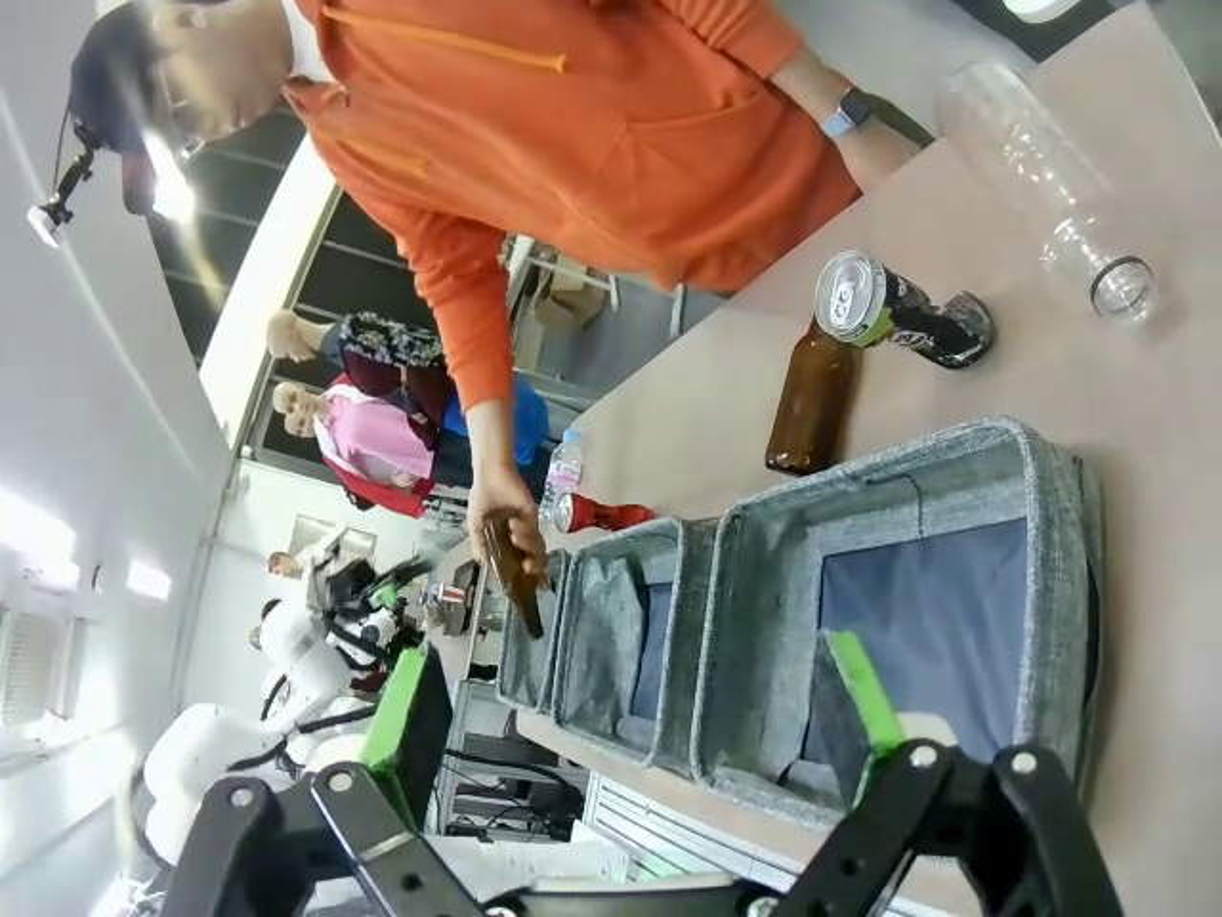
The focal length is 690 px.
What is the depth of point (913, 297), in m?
0.394
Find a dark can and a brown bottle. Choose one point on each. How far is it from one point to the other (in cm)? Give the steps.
Dark can: pixel (867, 306), depth ≈ 38.6 cm
Brown bottle: pixel (812, 409), depth ≈ 55.7 cm
Gap in the image plane ≈ 4.9 cm
Depth gap = 55.7 − 38.6 = 17.1 cm
Distance = √(gap in the image plane² + depth gap²) = √(4.9² + 17.1²) = 17.8 cm
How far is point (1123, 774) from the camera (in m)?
0.261
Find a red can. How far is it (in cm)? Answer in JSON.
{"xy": [575, 514], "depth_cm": 85.8}
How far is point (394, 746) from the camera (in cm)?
10.5
